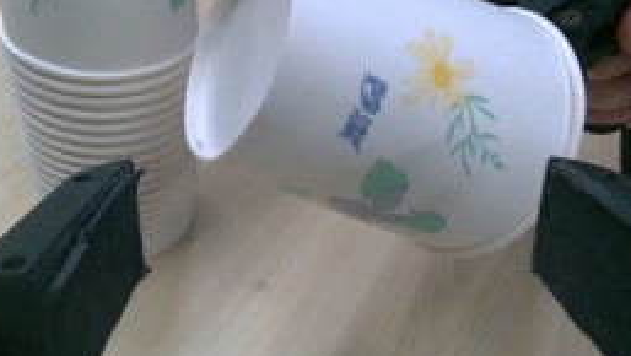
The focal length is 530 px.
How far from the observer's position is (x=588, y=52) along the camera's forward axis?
0.551ft

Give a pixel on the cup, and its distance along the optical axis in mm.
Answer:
(381, 106), 114 mm

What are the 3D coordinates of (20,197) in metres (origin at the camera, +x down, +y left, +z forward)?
(0.010, 0.143, 0.251)

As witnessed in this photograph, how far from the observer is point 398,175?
124mm

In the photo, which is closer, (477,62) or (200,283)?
(477,62)

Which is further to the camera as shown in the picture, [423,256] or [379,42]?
[423,256]

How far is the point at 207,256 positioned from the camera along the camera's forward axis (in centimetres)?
24.9

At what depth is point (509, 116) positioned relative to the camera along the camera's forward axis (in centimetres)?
12.5

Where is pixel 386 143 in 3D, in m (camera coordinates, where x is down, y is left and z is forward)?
(-0.008, -0.015, 0.118)

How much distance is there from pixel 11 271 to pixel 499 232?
0.12 m

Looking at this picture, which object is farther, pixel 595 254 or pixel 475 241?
pixel 475 241

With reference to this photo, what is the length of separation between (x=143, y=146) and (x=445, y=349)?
0.15 metres

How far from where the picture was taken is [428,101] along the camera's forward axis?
11.7 centimetres

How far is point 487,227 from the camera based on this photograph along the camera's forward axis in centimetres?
13.9

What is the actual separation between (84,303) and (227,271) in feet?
0.57

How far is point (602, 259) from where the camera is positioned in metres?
0.08

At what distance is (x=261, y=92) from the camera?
115 mm

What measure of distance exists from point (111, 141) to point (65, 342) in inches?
5.15
